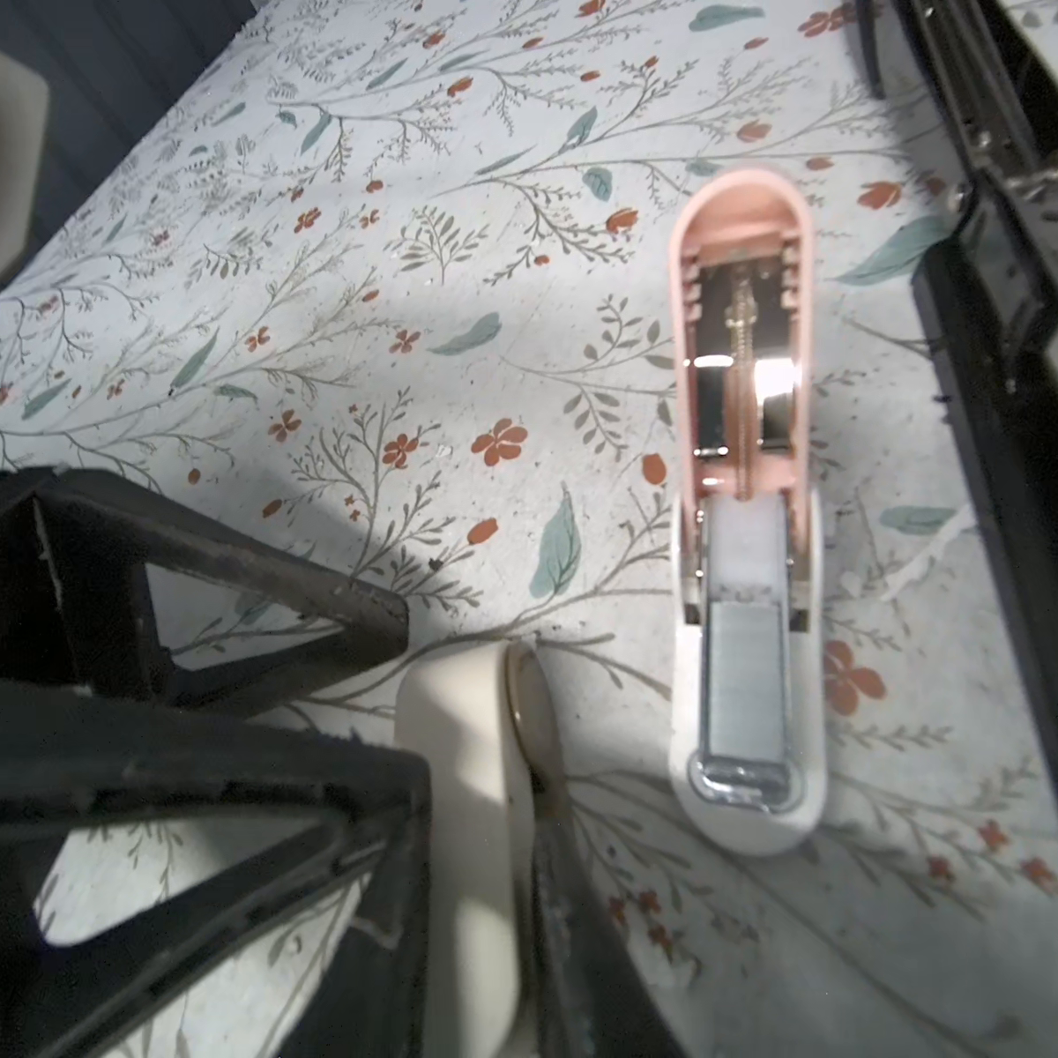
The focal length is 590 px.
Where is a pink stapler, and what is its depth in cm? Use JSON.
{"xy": [748, 751], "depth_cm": 10.4}
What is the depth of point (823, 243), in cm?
17.3
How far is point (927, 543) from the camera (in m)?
0.124
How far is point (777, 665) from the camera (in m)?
0.108
